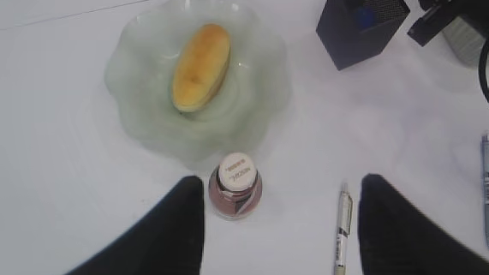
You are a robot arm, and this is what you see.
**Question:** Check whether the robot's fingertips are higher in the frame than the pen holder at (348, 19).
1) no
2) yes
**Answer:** 1)

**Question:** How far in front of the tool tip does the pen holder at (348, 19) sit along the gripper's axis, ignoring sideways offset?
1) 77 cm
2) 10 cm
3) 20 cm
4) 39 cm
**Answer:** 4)

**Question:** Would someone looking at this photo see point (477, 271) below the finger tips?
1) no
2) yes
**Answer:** 2)

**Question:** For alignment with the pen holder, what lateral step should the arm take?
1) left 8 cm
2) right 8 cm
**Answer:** 2)

